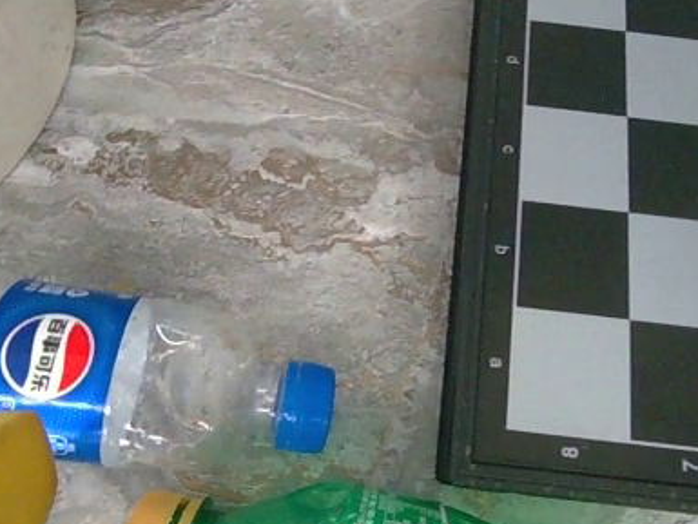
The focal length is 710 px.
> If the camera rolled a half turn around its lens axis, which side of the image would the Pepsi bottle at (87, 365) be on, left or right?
Right.
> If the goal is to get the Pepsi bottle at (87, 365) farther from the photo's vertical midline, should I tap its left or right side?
Right.
